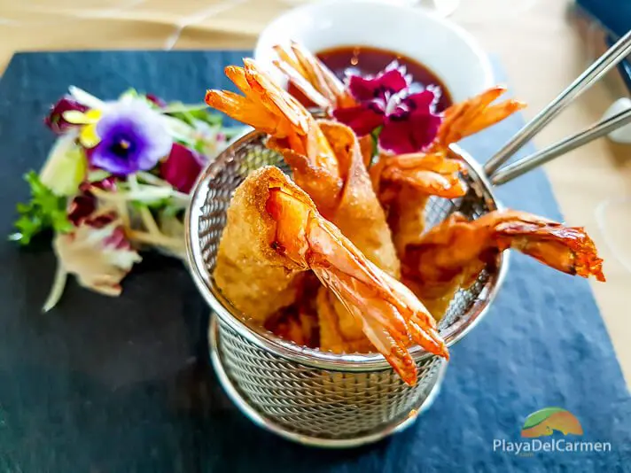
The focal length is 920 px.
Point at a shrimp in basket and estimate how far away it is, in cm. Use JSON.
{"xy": [315, 168], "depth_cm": 25.6}
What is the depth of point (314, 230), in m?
0.217
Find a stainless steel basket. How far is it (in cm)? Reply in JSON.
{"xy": [306, 371], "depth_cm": 26.2}
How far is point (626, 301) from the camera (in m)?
0.350
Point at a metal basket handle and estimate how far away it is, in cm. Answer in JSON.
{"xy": [551, 112], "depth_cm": 26.0}
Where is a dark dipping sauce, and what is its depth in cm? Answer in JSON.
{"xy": [372, 67], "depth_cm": 37.6}
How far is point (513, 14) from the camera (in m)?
0.485
